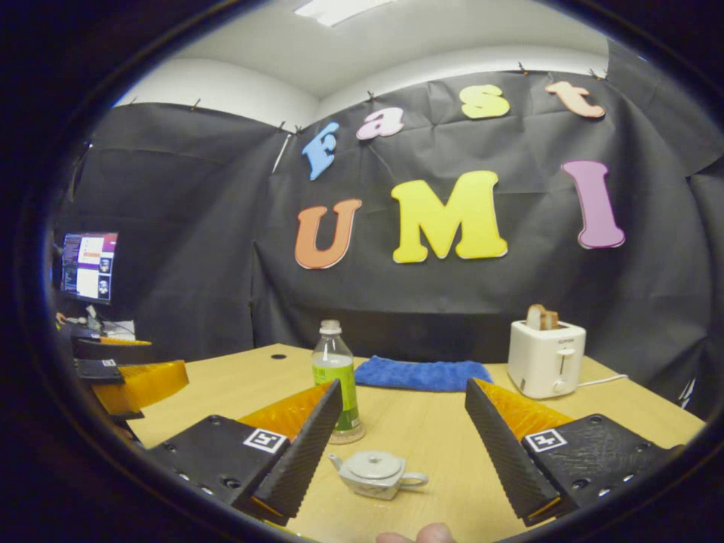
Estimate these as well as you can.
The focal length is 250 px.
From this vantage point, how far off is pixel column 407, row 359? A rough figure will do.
70 centimeters.
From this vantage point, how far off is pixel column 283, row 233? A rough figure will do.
108 centimeters.
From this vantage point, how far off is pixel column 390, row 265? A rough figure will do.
76 centimeters.
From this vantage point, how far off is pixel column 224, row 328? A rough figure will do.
95 centimeters.
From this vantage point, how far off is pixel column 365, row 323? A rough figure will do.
78 centimeters.
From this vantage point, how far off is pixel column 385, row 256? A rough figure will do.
78 centimeters.
